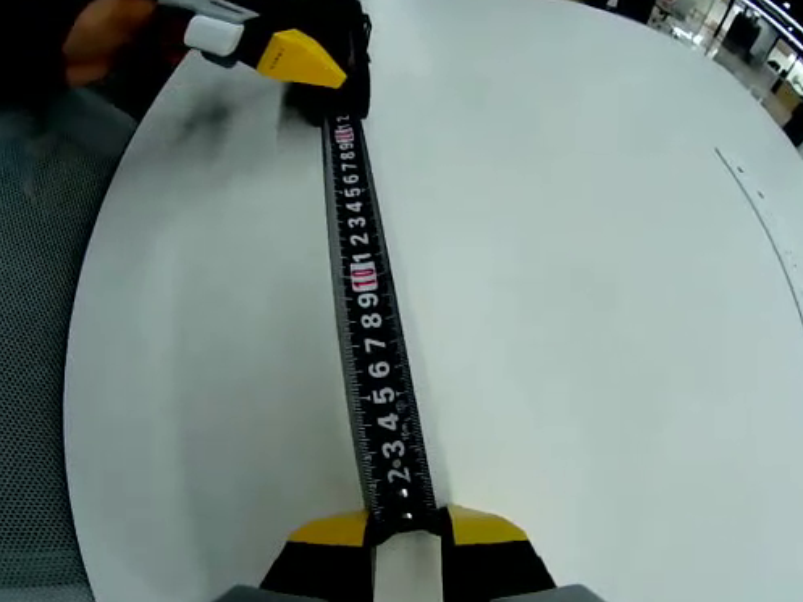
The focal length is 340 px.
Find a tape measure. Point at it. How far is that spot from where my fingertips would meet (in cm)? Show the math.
Where the fingertips would meet: at (406, 506), depth ~ 12.5 cm
Tape measure: at (378, 384), depth ~ 13.0 cm
Forward = object depth - fingertip depth = 13.0 - 12.5 = 0.5 cm
Right of the fingertips ~ -1.1 cm
Down from the fingertips ~ -4.9 cm
Total distance = sqrt(forward**2 + right**2 + down**2) = sqrt(0.5**2 + (-1.1)**2 + (-4.9)**2) = 5.0 cm
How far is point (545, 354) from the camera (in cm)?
14.3
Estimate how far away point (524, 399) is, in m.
0.14
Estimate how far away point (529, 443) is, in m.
0.13
